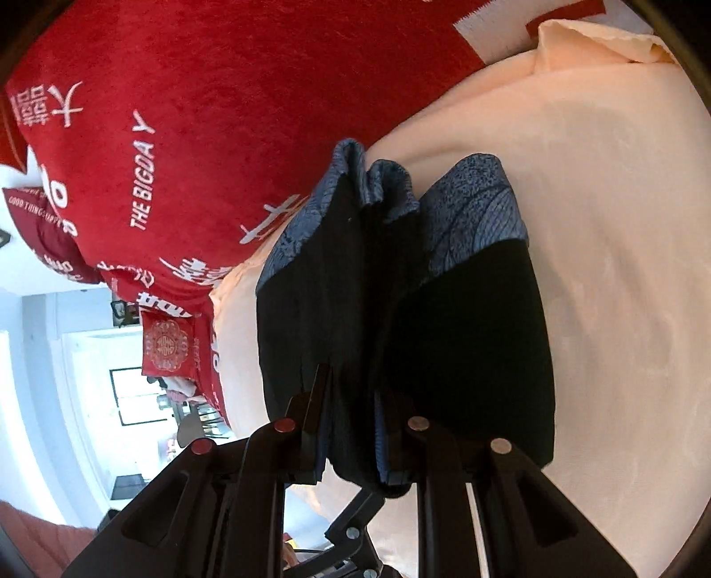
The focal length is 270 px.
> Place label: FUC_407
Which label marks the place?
The place is labelled FUC_407.
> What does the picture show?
A gripper pinches a black and blue garment above a peach cloth, beside red fabric with white writing.
> The blue patterned waistband at [476, 214] is how far from the camera? Round it.
11 cm or so.
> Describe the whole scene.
A black gripper is holding a dark garment with a blue patterned band over a peach-coloured cloth surface. Red fabric items printed with white lettering lie along the upper left. A bright room with pale walls is visible at the left edge.
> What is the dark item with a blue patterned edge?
A piece of clothing, possibly pants
